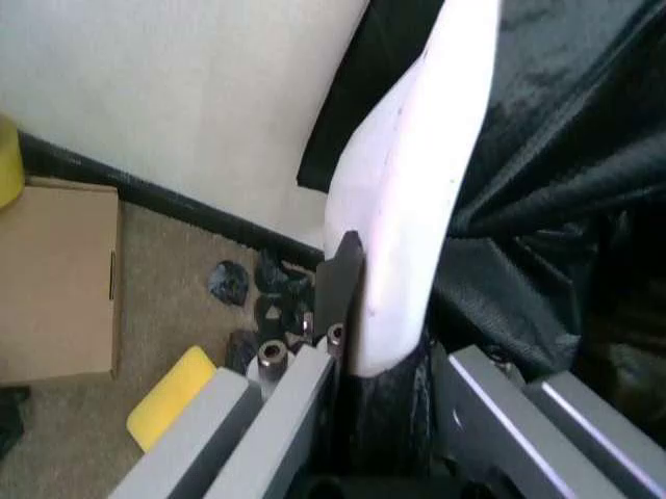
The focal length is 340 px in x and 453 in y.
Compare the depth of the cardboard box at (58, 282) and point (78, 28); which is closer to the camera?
point (78, 28)
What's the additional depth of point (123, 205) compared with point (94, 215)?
6.8 centimetres
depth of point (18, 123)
39.7 centimetres
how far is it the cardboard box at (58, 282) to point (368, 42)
40.4 centimetres
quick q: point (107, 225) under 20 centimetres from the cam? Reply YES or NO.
NO
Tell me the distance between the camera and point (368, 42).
27.8 centimetres
